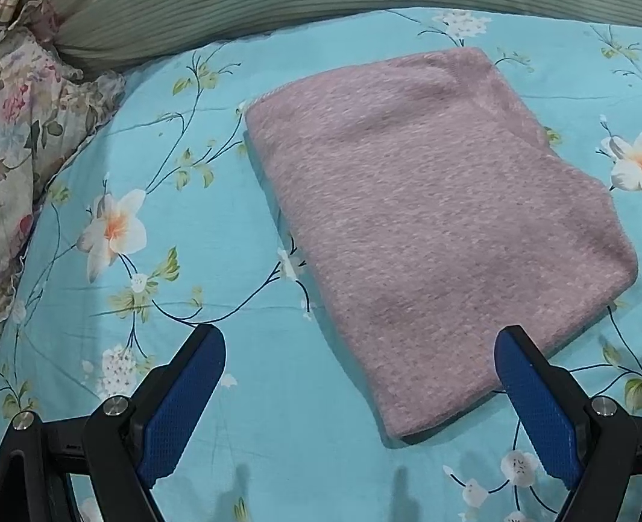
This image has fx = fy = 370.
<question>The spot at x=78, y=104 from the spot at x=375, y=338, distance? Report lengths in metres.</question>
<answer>0.498 metres</answer>
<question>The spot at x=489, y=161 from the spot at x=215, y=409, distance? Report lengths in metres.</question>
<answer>0.289 metres</answer>
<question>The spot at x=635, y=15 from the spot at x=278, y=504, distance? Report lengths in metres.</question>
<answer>0.777 metres</answer>
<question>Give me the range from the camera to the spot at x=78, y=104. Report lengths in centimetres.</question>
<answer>41.2 centimetres</answer>
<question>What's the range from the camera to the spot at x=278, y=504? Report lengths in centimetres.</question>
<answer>21.9 centimetres</answer>
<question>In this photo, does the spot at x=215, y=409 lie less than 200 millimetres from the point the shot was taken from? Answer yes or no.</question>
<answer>no</answer>
